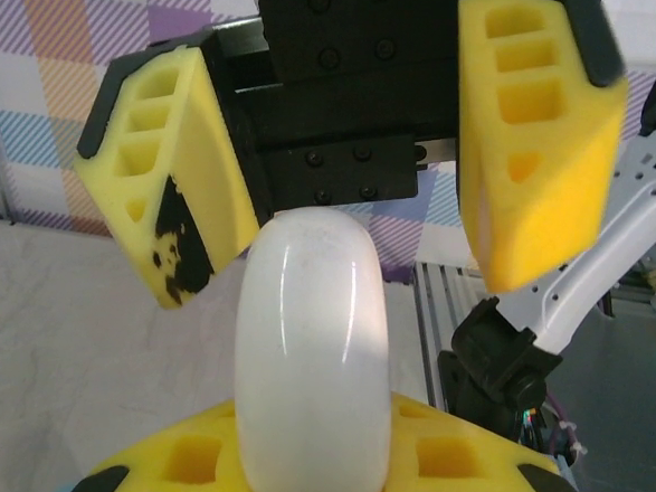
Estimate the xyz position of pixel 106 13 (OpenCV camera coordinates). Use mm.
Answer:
(-306, -321, 600)

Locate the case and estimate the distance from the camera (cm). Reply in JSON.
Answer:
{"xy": [312, 362], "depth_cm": 5.4}

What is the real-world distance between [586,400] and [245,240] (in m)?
0.571

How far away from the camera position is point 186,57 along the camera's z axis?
4.14 inches

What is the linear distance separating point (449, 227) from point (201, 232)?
0.665 meters

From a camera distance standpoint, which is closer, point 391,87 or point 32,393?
point 391,87

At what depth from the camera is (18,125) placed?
27.22 inches

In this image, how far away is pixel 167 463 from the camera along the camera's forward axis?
62mm

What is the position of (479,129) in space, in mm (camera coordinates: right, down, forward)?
(25, -19, 73)

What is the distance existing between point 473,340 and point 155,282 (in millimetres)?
387

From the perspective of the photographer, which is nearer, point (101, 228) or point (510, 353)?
point (510, 353)

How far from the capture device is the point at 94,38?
0.617 m

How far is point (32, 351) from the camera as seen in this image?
1.606 feet

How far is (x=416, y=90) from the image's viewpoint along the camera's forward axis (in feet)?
0.427

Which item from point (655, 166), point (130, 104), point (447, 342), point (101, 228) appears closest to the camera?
point (130, 104)

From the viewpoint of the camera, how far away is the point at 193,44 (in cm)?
11.0

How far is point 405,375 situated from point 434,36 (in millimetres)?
471

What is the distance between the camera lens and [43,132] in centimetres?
69.5
